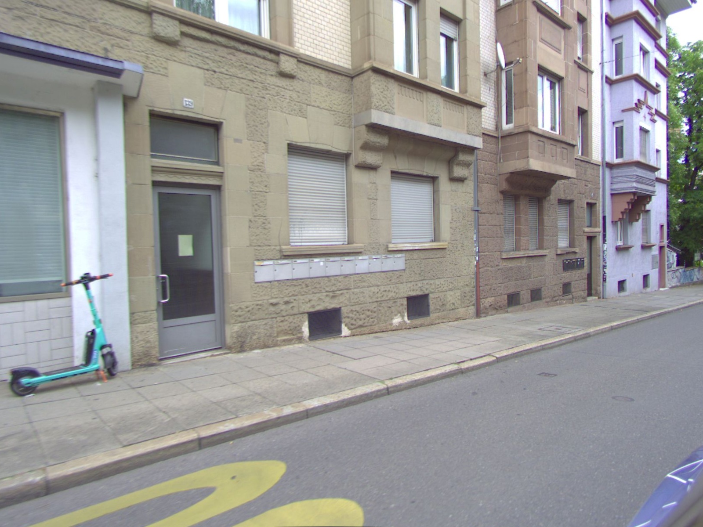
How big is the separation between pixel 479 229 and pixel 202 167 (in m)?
7.51

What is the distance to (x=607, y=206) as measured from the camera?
17485 mm

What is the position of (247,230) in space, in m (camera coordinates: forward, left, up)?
(6.80, 1.65, 0.50)

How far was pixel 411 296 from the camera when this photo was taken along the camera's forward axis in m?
9.90

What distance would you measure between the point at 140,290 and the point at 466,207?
7.96 m

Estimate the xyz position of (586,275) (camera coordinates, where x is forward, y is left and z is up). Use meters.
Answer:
(16.24, -8.50, -0.41)

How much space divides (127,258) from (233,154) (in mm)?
2195

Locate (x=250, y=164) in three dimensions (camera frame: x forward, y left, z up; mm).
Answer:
(6838, 1605, 1522)

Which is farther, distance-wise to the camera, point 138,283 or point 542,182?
point 542,182

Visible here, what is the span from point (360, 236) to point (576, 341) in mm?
4737

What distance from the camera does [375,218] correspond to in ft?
28.7

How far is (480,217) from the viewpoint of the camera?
11.4 meters

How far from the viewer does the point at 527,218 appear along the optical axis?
13.2 meters

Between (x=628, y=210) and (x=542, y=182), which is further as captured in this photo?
(x=628, y=210)

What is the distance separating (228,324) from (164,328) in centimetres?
97

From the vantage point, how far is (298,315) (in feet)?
24.6

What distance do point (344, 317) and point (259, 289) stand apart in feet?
6.35

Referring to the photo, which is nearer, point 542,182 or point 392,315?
point 392,315

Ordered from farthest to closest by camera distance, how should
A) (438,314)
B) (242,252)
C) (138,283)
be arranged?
(438,314), (242,252), (138,283)

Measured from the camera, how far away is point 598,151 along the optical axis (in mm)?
16929

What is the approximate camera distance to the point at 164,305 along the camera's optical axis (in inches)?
240

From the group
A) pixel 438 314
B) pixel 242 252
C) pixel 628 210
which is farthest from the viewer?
pixel 628 210

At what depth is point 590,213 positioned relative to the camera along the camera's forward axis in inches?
685
